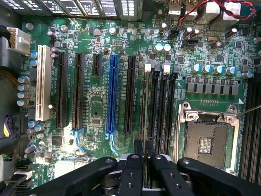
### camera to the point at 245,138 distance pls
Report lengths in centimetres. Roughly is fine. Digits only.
19

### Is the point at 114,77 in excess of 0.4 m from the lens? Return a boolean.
False

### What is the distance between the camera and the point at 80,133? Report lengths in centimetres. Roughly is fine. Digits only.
19

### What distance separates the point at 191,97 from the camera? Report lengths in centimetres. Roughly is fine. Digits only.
19

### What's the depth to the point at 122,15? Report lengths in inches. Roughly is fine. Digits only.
7

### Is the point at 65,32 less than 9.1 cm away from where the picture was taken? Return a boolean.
False

